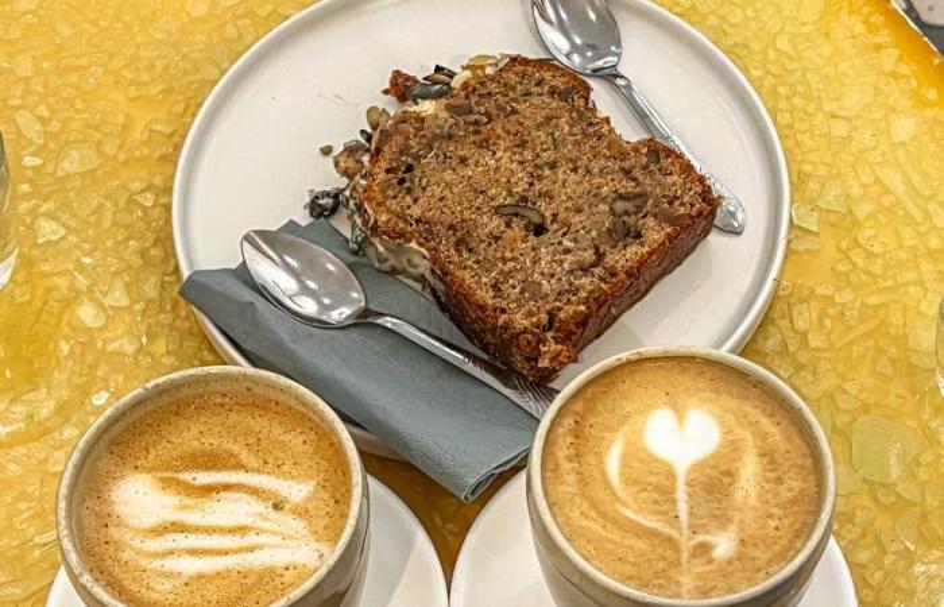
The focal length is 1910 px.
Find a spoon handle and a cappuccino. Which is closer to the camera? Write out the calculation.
Spoon handle: pixel (474, 366), depth ≈ 60.3 cm
Cappuccino: pixel (681, 478), depth ≈ 51.3 cm
Comparison: 51.3 < 60.3
Closer: cappuccino
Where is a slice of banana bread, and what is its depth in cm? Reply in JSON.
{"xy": [522, 208], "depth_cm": 63.6}
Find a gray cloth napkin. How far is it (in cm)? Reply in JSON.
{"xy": [378, 370], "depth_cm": 59.8}
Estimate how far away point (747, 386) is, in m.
0.527
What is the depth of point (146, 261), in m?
0.644
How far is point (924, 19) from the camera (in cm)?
70.8
